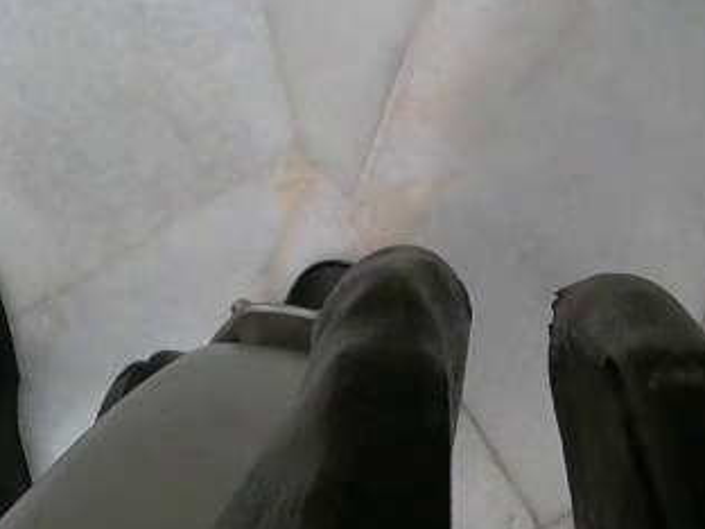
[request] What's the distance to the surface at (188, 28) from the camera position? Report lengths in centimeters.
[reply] 63.6 centimeters, roughly.
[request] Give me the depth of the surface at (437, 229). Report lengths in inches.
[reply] Estimated at 25.0 inches.
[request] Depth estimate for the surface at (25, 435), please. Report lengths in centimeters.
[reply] Estimated at 67.5 centimeters.
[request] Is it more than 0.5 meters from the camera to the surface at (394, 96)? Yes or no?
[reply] yes
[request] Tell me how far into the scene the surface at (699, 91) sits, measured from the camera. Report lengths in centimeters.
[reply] Depth: 61.5 centimeters.
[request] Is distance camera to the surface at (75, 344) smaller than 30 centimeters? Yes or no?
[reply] no
